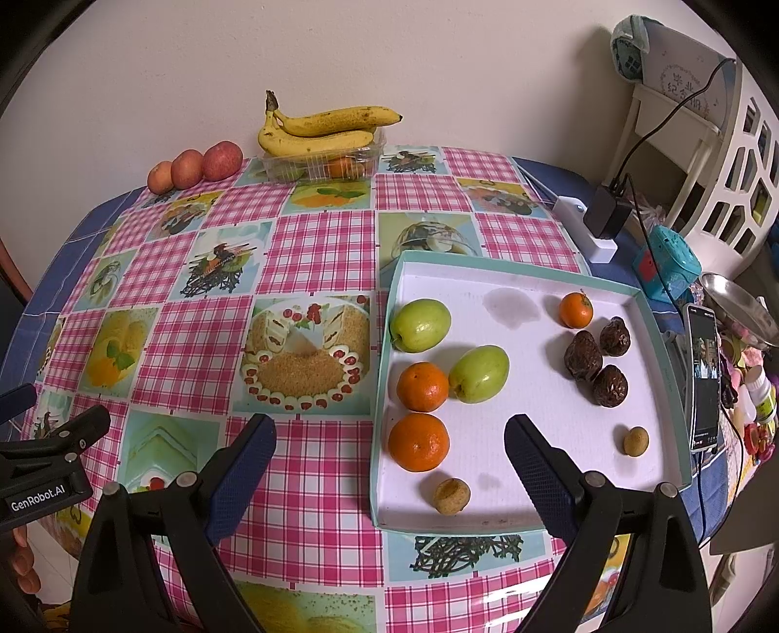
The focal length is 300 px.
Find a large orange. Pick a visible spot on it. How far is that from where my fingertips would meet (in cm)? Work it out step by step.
Where the fingertips would meet: at (390, 416), depth: about 12.9 cm
Large orange: at (417, 445), depth: about 16.8 cm
Ahead = object depth - fingertip depth = 16.8 - 12.9 = 3.9 cm
Right of the fingertips: about 1.7 cm
Down from the fingertips: about 2.9 cm
Distance = sqrt(ahead^2 + right^2 + down^2) = sqrt(3.9^2 + 1.7^2 + 2.9^2) = 5.1 cm
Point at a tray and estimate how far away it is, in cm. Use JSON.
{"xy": [523, 295], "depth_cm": 27.3}
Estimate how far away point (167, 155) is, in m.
0.423
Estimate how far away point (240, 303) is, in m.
0.264
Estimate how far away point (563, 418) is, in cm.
20.4
